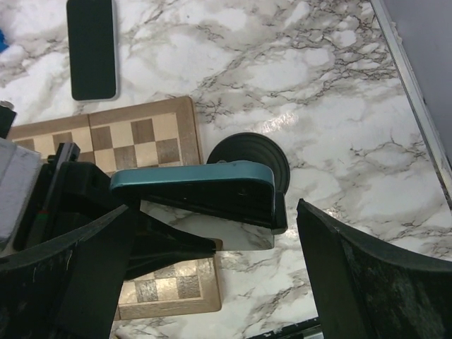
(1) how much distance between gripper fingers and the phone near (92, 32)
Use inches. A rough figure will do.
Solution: 15in
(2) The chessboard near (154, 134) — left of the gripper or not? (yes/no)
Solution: Yes
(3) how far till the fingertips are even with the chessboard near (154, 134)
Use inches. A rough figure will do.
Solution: 8in
